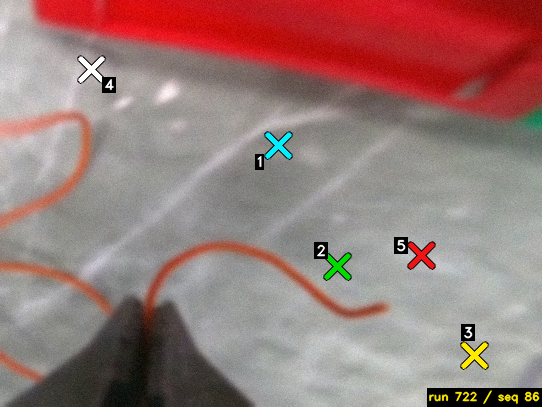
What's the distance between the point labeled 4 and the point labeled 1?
roughly 6 cm
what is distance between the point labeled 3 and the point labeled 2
roughly 7 cm
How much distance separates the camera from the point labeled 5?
roughly 21 cm
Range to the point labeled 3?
roughly 23 cm
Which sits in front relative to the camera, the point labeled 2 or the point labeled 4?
the point labeled 4
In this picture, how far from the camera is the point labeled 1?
roughly 19 cm
